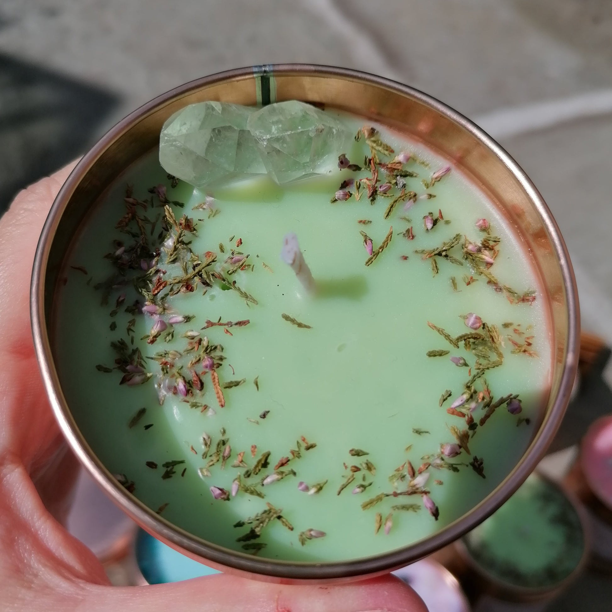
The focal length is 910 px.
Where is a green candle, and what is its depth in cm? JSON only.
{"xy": [304, 352], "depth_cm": 13.2}
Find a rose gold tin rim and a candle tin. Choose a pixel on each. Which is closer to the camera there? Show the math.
Rose gold tin rim: pixel (247, 560), depth: about 11.5 cm
Candle tin: pixel (373, 108), depth: about 14.5 cm
Compare the depths: 11.5 < 14.5
Closer to the camera: rose gold tin rim
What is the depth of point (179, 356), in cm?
13.3
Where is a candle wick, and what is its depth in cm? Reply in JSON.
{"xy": [297, 262], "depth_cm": 12.1}
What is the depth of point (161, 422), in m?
0.131
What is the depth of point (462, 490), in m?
0.129
